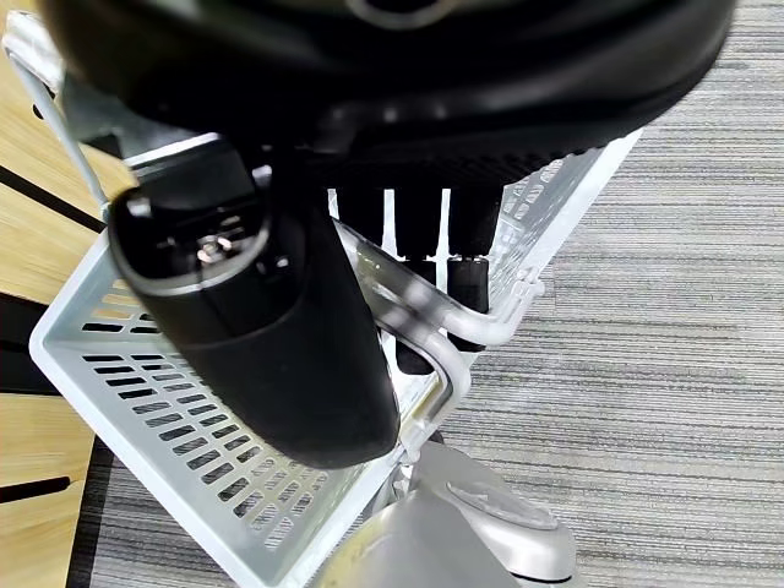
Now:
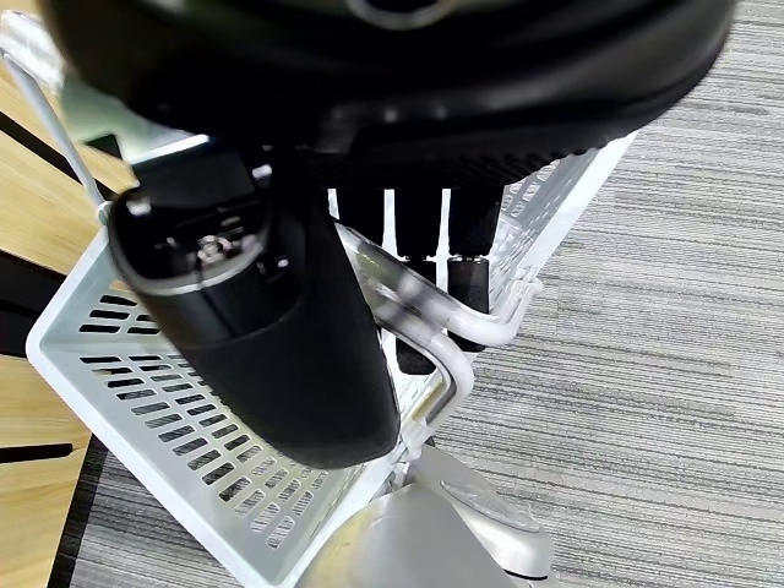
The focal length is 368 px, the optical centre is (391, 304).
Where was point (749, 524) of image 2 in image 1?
[772, 488]
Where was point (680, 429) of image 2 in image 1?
[692, 397]
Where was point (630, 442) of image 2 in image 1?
[642, 416]
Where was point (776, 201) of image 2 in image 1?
[765, 155]
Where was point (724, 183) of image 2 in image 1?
[712, 142]
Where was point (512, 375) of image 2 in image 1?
[515, 360]
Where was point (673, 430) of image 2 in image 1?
[685, 399]
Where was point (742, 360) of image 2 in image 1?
[748, 321]
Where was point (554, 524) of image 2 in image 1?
[573, 509]
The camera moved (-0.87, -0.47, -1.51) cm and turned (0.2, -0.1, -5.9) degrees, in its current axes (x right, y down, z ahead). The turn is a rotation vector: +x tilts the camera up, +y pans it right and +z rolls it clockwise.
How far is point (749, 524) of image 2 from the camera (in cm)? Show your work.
In image 1: (772, 488)
Lens distortion: too large to triangulate
Depth by eye: about 46.7 cm
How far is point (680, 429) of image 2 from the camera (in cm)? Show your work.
In image 1: (692, 397)
Lens distortion: small
Corrected for the turn = (692, 397) rotated by (-0.2, 0.1, 5.9) degrees = (682, 429)
Parallax in x = 682 - 680 = 2 px, too small to triangulate
Depth by eye: about 50.6 cm
